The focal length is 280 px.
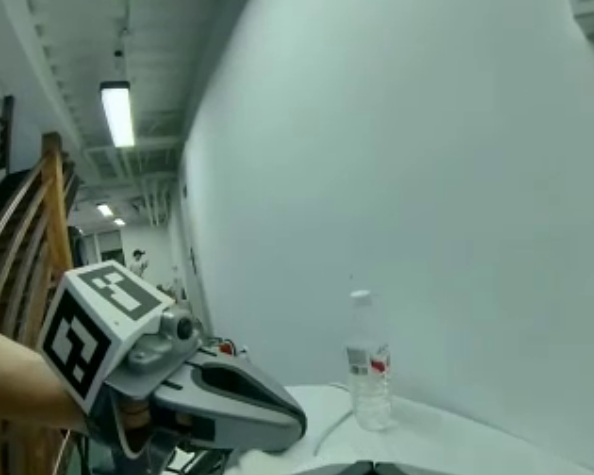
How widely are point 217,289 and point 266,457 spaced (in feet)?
6.595

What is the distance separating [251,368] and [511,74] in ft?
1.468

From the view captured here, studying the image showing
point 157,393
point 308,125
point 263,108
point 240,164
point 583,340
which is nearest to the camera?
point 157,393

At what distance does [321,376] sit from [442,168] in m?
0.700

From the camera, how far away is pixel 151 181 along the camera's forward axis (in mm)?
4437

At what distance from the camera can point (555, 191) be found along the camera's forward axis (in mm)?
248

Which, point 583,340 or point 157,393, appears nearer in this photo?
point 157,393

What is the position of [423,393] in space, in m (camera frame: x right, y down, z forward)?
(0.228, 0.284, 0.435)

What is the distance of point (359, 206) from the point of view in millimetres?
584

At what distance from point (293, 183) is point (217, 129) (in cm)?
106.1

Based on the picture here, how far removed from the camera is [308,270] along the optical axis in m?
0.819

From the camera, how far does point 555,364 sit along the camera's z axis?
0.747 ft

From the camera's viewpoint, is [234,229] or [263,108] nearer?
[263,108]

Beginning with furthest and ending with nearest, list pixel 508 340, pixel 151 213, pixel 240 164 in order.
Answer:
1. pixel 151 213
2. pixel 240 164
3. pixel 508 340

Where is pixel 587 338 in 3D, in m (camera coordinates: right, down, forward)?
(0.321, 0.092, 0.198)

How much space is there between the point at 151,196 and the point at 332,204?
538.8 centimetres

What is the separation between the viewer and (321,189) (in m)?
0.717

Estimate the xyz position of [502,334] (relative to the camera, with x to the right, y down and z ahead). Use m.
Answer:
(0.275, 0.119, 0.301)

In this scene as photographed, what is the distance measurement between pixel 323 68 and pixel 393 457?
80.3 centimetres

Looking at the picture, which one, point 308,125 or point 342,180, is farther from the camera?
point 308,125

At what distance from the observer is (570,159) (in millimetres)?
231

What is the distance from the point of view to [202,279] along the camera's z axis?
308.3cm

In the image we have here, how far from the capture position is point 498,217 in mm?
315
